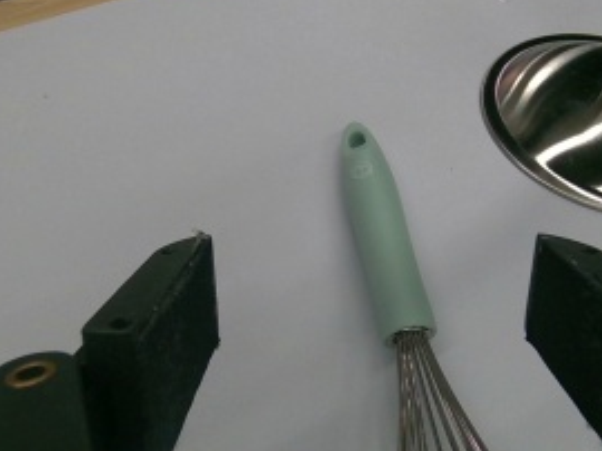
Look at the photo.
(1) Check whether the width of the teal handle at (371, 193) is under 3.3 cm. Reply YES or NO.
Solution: YES
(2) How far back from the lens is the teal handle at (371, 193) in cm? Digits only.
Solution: 22
